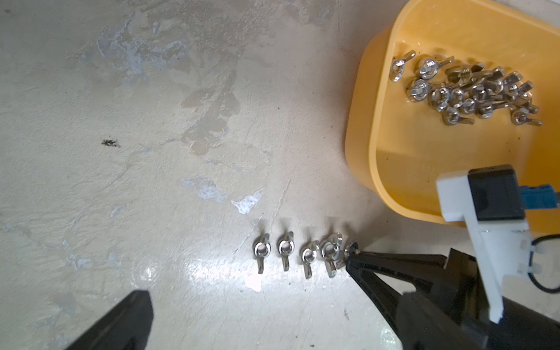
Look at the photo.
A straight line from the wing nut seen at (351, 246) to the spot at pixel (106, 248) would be twenty-two centimetres long.
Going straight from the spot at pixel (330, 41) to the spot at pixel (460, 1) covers ten centimetres.
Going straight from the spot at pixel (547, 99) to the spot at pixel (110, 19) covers forty-three centimetres.
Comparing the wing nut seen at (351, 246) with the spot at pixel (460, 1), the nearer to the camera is the spot at pixel (460, 1).
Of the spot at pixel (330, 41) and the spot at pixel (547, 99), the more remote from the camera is the spot at pixel (547, 99).
